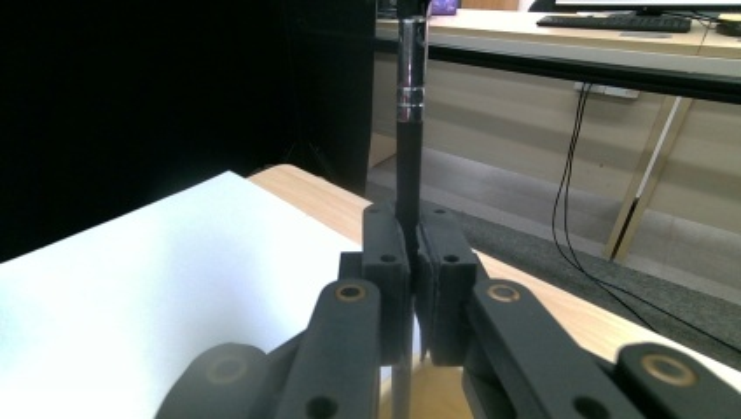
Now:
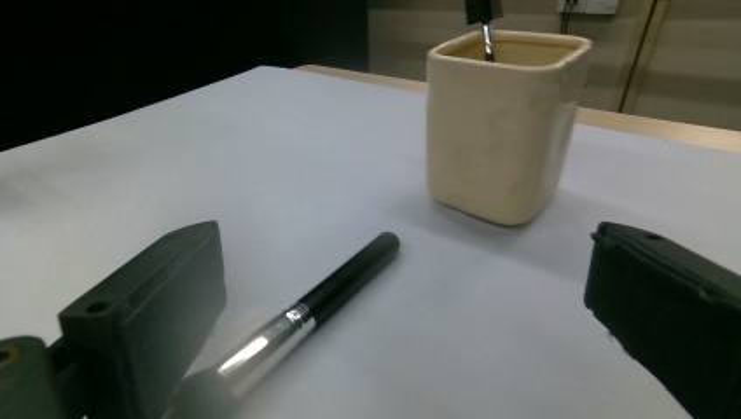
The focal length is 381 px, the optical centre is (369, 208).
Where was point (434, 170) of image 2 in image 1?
out of view
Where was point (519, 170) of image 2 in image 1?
out of view
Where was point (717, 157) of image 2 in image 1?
out of view
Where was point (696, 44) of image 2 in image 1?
[725, 140]
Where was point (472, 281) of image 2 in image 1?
out of view
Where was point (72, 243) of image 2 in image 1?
out of view
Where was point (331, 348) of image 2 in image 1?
out of view
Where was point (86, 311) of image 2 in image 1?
on the gripper
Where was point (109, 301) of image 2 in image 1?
on the gripper
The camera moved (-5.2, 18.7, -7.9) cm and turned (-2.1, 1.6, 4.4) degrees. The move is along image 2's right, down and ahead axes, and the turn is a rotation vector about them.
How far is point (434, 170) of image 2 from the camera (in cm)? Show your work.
Match in image 1: out of view, so can't triangulate
Depth ≈ 26.6 cm
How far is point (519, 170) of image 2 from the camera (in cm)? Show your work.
Match in image 1: out of view, so can't triangulate
Depth ≈ 22.4 cm
